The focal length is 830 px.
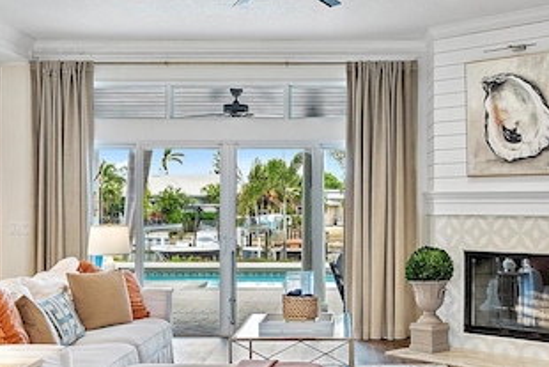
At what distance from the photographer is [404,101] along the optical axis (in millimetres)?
7735

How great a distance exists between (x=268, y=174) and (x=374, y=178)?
1.08m

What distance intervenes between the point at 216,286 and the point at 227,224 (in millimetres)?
612

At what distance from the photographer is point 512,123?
6567mm

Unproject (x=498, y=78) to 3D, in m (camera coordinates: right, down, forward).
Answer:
(1.82, -0.85, 6.67)

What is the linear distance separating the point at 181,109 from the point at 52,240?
1.73m

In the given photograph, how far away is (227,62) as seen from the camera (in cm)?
801

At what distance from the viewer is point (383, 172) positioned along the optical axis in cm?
770

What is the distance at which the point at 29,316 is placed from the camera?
4462mm

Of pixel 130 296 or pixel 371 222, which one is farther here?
pixel 371 222

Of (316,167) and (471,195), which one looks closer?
(471,195)

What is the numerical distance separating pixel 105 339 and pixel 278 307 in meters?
3.00

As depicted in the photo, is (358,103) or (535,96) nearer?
(535,96)

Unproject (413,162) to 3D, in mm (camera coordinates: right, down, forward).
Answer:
(1302, -199, 7718)

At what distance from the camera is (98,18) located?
23.0 feet

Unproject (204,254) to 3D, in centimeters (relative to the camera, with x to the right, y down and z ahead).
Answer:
(-67, 69, 815)

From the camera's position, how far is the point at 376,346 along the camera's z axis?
7.25 m

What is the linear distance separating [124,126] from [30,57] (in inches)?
41.4

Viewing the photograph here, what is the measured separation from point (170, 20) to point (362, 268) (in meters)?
2.81

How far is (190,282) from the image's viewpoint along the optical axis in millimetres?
8161

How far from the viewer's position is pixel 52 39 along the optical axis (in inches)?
313
